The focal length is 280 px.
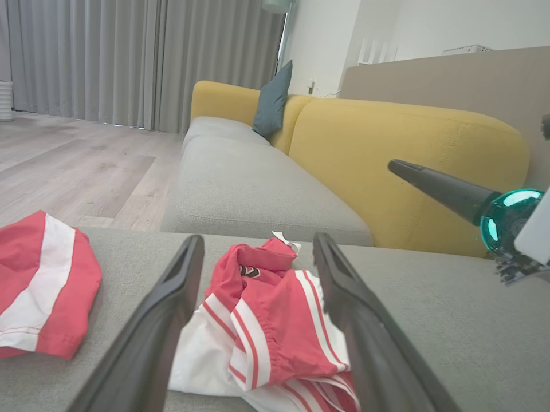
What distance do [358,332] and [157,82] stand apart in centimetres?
385.4

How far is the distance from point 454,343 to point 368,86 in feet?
5.020

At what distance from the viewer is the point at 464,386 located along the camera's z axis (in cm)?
27.8

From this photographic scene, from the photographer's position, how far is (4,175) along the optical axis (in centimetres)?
137.7

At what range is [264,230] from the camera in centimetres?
67.3

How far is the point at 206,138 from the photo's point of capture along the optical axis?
1.465m

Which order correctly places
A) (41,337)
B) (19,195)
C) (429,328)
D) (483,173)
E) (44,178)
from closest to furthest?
1. (41,337)
2. (429,328)
3. (483,173)
4. (19,195)
5. (44,178)

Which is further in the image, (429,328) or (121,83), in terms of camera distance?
(121,83)

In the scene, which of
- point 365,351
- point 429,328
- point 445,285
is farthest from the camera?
point 445,285

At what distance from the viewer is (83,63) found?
3.045 meters

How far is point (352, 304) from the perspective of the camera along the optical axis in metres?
0.072

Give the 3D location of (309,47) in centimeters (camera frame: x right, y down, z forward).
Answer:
(29.8, -139.8, 253.4)

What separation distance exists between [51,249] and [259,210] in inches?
17.92

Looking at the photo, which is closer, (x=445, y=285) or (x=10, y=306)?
(x=10, y=306)

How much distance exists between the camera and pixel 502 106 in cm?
86.6

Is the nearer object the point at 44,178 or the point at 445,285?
the point at 445,285

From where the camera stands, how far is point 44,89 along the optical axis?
3.027 metres

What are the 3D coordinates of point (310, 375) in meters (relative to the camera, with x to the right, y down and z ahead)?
(0.027, 0.125, 0.202)

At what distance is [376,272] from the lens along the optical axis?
17.97 inches

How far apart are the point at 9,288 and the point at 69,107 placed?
3.855 metres

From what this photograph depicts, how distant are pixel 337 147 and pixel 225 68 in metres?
2.864

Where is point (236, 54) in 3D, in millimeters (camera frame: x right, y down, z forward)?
(-471, -1841, 3435)

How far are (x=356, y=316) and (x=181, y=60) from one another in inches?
151.49
